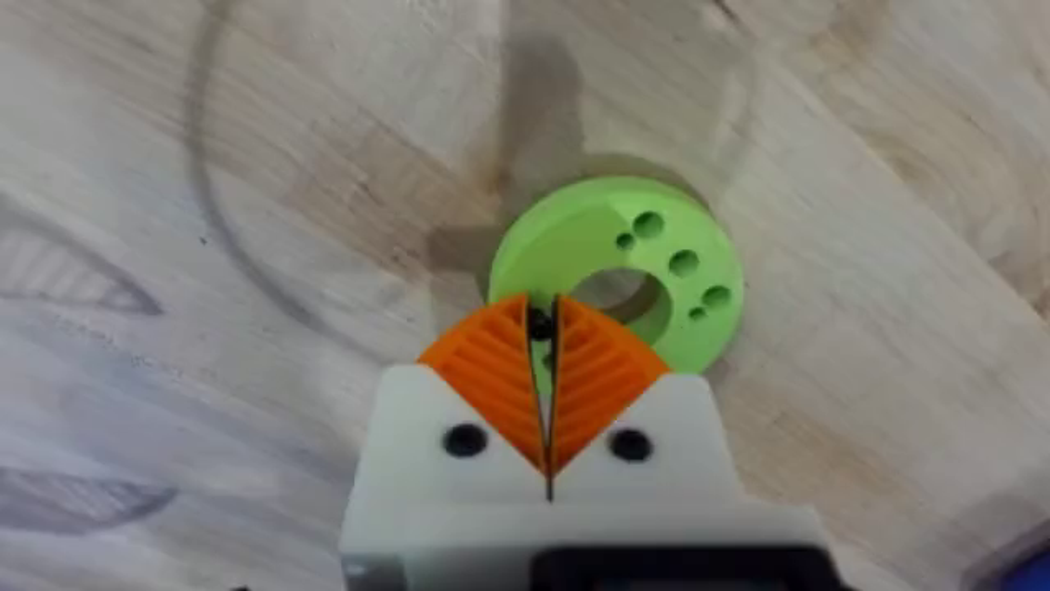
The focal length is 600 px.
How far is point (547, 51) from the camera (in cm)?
18.2
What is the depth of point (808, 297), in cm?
23.1
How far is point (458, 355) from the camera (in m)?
0.170
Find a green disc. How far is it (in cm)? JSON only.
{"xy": [617, 222], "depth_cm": 19.0}
